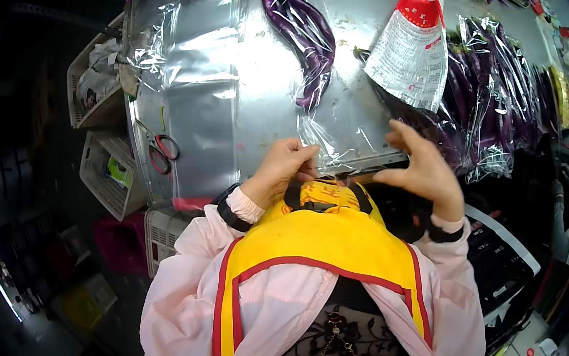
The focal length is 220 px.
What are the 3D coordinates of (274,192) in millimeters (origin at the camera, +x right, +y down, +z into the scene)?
(-18, 25, 369)

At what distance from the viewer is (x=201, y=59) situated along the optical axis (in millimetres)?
459

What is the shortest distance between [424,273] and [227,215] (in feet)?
0.976

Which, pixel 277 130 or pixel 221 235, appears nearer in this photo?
pixel 221 235

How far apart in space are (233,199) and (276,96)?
0.270 m

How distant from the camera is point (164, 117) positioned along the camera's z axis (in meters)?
0.506

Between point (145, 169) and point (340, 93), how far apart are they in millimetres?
574

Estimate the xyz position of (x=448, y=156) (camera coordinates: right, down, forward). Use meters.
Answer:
(0.384, -0.055, 0.401)

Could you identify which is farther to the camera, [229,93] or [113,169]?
[113,169]

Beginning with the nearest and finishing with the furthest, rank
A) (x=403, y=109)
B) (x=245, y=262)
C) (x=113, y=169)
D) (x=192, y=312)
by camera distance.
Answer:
(x=192, y=312) < (x=245, y=262) < (x=403, y=109) < (x=113, y=169)

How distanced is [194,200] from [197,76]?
0.315 meters

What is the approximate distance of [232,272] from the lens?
0.209 metres

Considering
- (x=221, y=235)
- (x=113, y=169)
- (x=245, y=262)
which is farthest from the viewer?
(x=113, y=169)

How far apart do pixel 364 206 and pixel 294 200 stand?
0.441 ft

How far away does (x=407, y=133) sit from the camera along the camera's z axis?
0.283m

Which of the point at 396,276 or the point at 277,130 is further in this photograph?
the point at 277,130

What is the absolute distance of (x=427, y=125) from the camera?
395mm

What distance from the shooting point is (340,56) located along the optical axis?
0.455 metres

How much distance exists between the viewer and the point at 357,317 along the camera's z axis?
161 mm

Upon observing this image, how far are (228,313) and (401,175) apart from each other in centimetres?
28.1

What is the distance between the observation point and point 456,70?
34.2 centimetres

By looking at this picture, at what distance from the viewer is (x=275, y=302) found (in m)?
0.156

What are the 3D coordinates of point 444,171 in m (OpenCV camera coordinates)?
(0.222, -0.011, 0.243)
